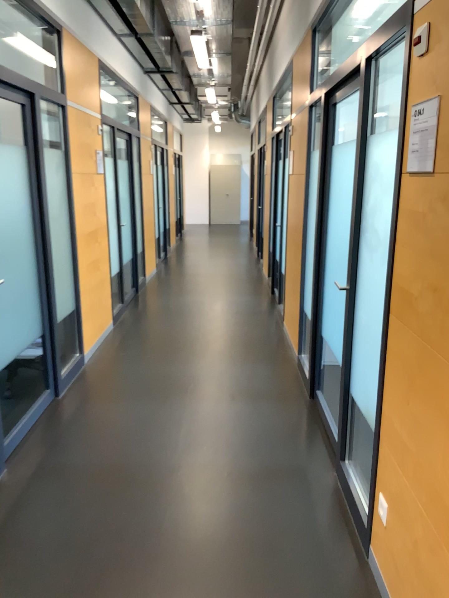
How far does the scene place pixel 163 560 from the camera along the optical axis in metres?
2.08

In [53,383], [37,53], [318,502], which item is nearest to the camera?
[318,502]

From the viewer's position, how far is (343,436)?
8.28 ft

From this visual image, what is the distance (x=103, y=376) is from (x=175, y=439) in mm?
1171

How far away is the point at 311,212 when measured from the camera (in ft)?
12.6

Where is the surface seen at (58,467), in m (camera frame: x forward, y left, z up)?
(2.72, 0.90, -0.95)

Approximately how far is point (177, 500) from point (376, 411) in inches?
44.4

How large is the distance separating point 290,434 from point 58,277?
6.25 ft

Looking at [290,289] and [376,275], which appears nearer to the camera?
[376,275]

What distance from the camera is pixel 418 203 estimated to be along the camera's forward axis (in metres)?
1.56

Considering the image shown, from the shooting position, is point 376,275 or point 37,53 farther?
point 37,53

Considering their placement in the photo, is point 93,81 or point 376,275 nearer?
point 376,275

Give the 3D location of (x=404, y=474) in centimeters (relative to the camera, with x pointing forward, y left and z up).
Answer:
(165, -59, -60)

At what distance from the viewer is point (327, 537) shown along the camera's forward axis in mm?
2215

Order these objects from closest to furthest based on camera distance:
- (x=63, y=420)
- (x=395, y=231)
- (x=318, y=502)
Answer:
1. (x=395, y=231)
2. (x=318, y=502)
3. (x=63, y=420)

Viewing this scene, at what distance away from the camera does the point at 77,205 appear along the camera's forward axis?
13.6 ft

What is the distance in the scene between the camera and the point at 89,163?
4305mm

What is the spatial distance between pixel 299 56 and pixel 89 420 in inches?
122

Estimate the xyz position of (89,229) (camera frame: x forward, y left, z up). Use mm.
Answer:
(4359, 1172, 553)

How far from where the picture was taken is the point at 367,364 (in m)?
2.11

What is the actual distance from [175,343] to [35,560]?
9.02 ft

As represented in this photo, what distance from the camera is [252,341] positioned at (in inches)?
189

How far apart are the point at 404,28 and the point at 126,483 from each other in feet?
7.95
